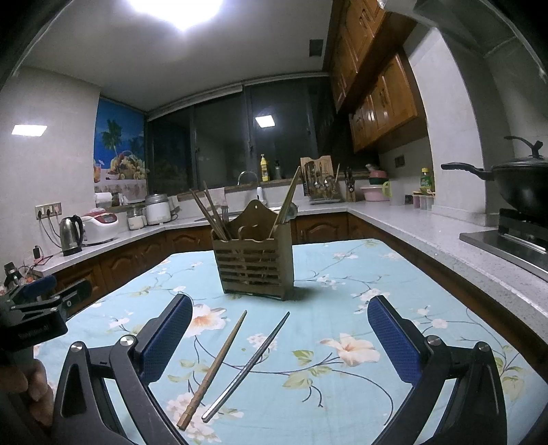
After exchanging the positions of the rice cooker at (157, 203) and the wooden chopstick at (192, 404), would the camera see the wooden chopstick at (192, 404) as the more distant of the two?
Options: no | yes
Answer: yes
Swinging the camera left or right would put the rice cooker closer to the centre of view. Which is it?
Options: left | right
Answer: left
